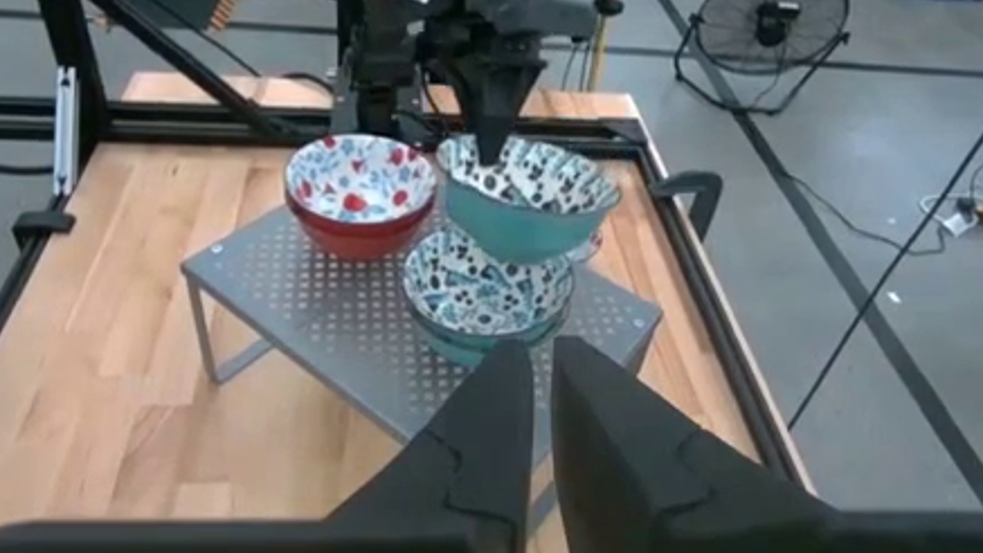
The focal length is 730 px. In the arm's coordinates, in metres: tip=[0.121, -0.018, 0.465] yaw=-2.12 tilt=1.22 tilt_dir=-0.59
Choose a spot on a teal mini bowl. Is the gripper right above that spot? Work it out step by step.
Teal mini bowl: pixel (529, 203)
Spot straight below the gripper: below the image
Error right in the image ≈ 0.048 m
Error up in the image ≈ 0.326 m
Image right, in the arm's axes = (cos(yaw), sin(yaw)) = (cos(-2.12), sin(-2.12)) = (-0.522, -0.853)
Image up, in the arm's axes = (-sin(yaw), cos(yaw)) = (0.853, -0.522)
Move = error right · image right + error up · image up = 0.048 · (-0.522, -0.853) + 0.326 · (0.853, -0.522) = (0.253, -0.211) m
Target = tip + move = (0.121, -0.018) + (0.253, -0.211) = (0.374, -0.229) m
Distance to move = √(0.253² + (-0.211)²) = 0.329 m
Lined up (within 0.02 m)? 0.329 ≥ 0.02, so no
